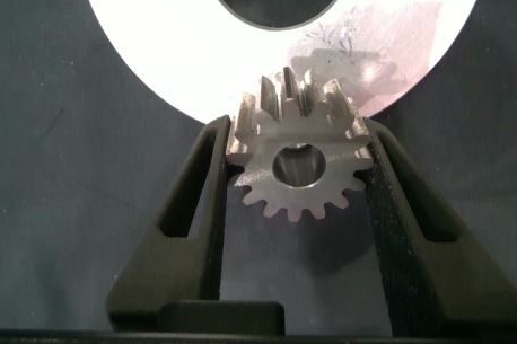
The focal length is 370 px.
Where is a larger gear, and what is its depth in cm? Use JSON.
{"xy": [299, 137], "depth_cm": 10.1}
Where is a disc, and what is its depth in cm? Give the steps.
Position in the image: (199, 54)
Opposite edges: (105, 31), (460, 29)
Apparent span = sqrt((460 - 105)**2 + (31 - 29)**2) = 355 px
Physical span ~ 13.4 cm
Depth = focal length * physical span / apparent span = 370 * 13.4 / 355 = 14.0 cm
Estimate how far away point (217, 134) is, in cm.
11.1
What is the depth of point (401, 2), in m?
0.132
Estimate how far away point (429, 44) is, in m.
0.138
